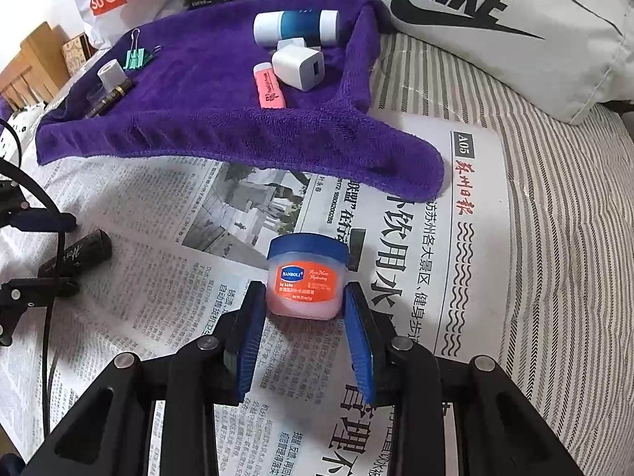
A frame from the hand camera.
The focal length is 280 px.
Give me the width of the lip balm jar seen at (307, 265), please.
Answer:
3.2 cm
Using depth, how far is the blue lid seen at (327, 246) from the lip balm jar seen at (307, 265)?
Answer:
1.2 cm
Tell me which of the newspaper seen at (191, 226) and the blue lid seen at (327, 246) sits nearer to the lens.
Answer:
the blue lid
